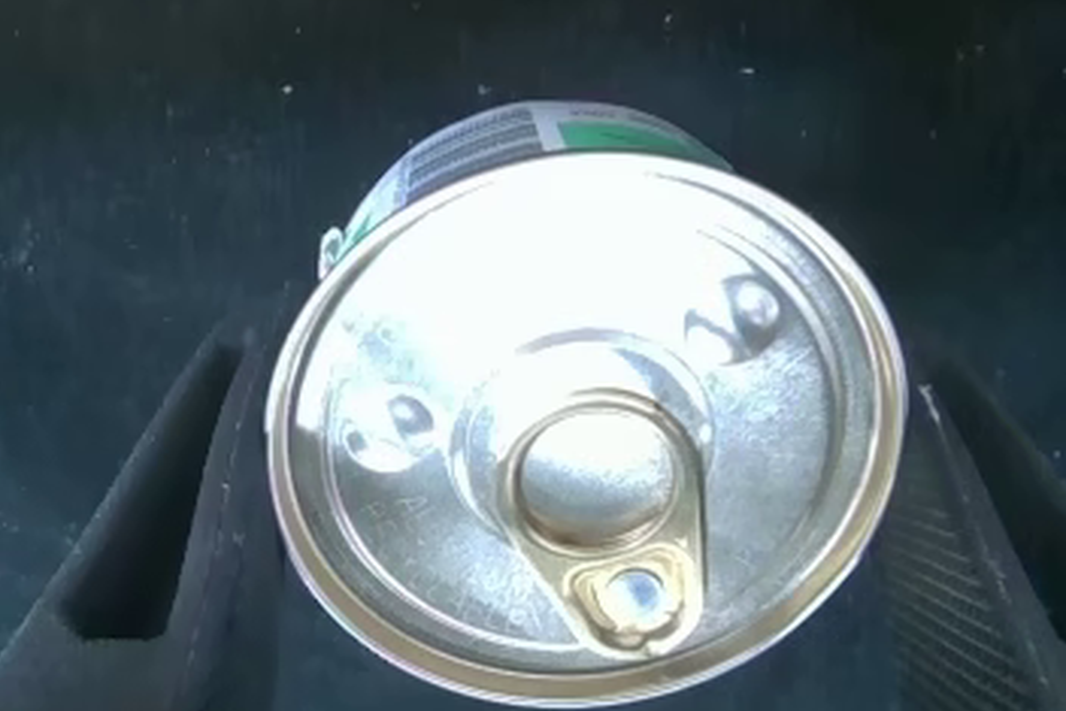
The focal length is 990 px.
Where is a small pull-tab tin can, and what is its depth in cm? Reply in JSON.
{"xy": [585, 403], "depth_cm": 10.3}
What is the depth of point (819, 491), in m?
0.111
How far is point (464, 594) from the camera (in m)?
0.114
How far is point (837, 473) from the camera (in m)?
0.110
